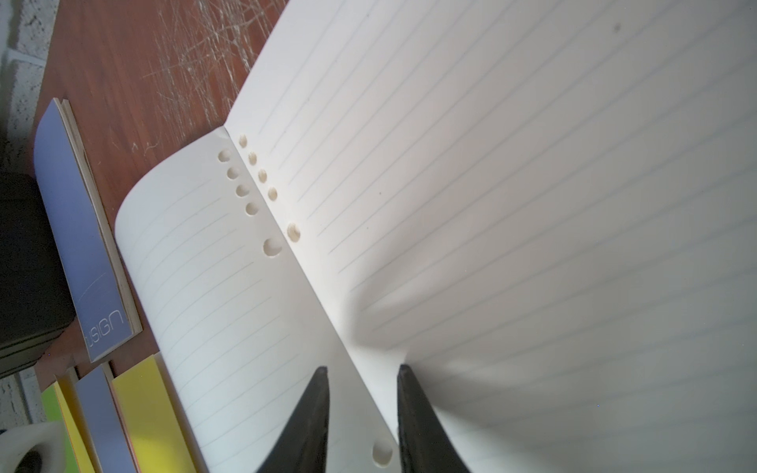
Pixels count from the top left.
<question>After going 1 cm forward, am I still short of the page located at column 243, row 330? Reply YES or NO.</question>
<answer>YES</answer>
<question>Need the left-right offset of the page located at column 243, row 330 wrt the fingertips. Measure in cm.</question>
<answer>left: 5.5 cm</answer>
<question>How far must the end effector move forward until its tips are level with the yellow notebook located at column 146, row 409? Measure in cm.</question>
<answer>7.7 cm</answer>
<question>What direction, left or right, puts the gripper in line with the yellow notebook located at column 146, row 409?</question>
<answer>left</answer>
